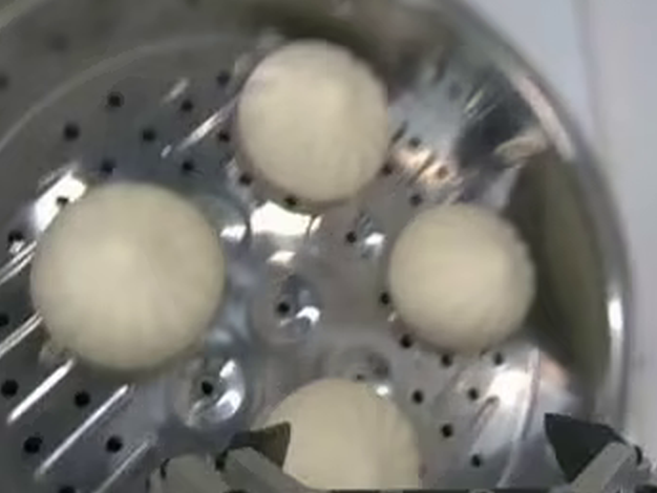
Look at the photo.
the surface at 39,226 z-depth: 11.3 in
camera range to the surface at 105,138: 12.1 in
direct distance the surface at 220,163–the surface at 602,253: 7.7 in
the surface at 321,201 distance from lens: 12.3 in
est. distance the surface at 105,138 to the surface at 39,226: 2.0 in
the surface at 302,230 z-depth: 12.5 in
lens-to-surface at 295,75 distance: 11.8 in
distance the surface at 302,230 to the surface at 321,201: 0.7 in
